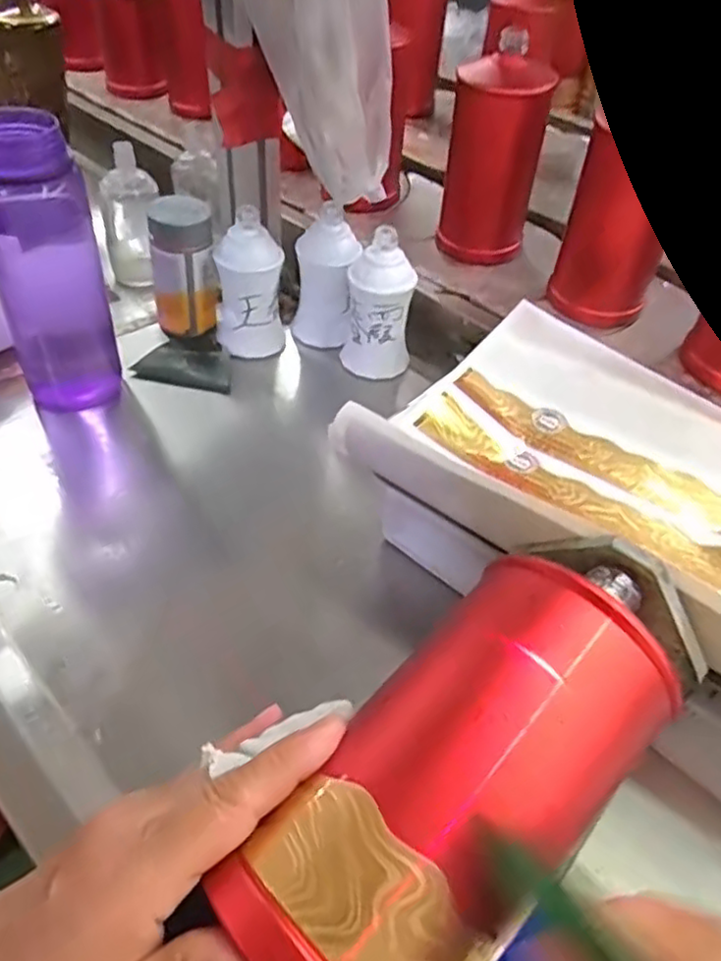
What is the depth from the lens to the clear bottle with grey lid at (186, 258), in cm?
57.7
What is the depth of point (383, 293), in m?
0.54
